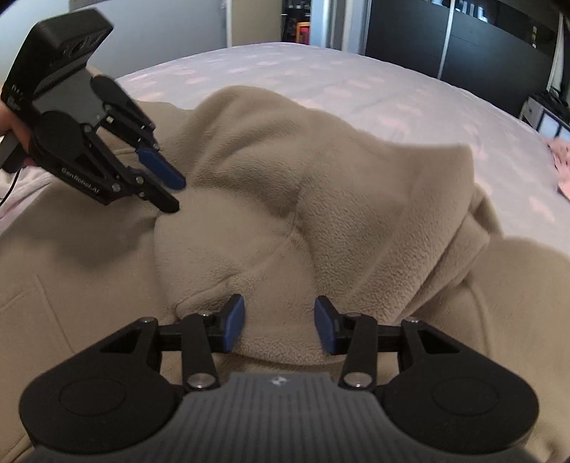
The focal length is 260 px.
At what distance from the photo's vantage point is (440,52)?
144.8 centimetres

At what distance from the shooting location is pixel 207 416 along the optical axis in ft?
0.147

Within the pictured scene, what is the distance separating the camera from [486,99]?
139.8 centimetres

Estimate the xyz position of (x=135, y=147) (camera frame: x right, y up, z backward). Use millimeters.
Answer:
(-141, 88, -220)

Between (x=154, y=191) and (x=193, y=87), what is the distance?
587 mm

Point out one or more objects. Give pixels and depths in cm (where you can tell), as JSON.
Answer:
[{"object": "dark wardrobe", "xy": [463, 38]}, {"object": "doorway", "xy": [299, 25], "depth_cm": 304.6}]

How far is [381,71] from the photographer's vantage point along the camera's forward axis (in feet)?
3.024

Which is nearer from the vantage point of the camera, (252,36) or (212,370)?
(212,370)

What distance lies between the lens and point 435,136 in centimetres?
47.4

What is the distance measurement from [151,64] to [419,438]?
218.6 cm

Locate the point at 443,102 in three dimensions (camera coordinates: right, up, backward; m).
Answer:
(0.556, 0.470, -0.711)

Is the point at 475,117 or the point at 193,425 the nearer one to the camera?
the point at 193,425

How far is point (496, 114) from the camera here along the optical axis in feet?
2.592

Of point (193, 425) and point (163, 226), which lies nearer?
point (193, 425)

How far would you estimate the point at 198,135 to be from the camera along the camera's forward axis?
0.238 metres

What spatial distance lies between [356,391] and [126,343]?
0.071 m

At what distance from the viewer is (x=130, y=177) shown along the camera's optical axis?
0.187 metres

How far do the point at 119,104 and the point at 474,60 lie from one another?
2309 millimetres
